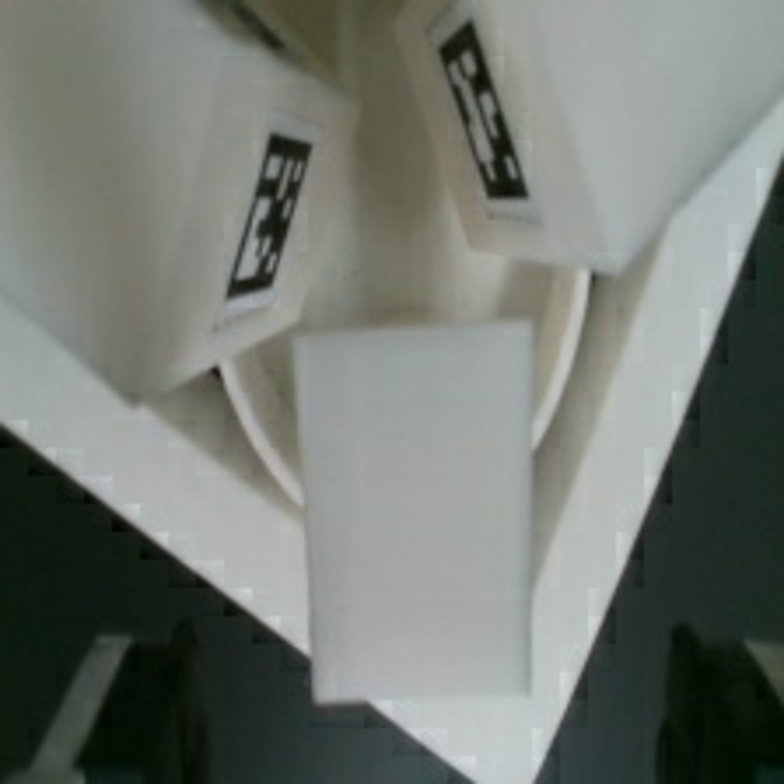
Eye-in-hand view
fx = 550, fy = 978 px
(1) To make the plain flat white rectangular block at pixel <428, 509>'s bounding box enclose the thick round white seat disc at pixel <253, 414> as well, do you extend it on the right or left side?
[1] right
[2] left
Solution: 2
(2) Working rightmost-first in the camera view, which should be grasped before the other, the thick round white seat disc at pixel <253, 414> or the plain flat white rectangular block at pixel <428, 509>?
[1] the thick round white seat disc
[2] the plain flat white rectangular block
Solution: 2
